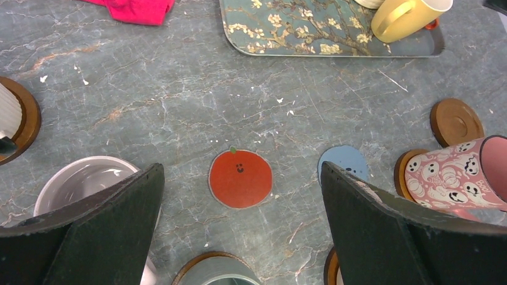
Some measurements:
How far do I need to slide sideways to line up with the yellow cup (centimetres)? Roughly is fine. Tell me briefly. Looks like 26 cm right.
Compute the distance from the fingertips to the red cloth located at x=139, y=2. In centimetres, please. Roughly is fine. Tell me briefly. It measures 32 cm.
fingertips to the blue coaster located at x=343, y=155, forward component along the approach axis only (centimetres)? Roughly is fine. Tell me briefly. 16 cm more.
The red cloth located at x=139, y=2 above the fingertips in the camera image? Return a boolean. True.
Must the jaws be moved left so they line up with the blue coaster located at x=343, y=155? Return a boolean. False
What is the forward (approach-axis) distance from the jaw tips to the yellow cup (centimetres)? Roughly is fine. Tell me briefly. Estimated 32 cm.
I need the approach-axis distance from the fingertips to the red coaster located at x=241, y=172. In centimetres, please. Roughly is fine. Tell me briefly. The red coaster located at x=241, y=172 is 11 cm ahead.
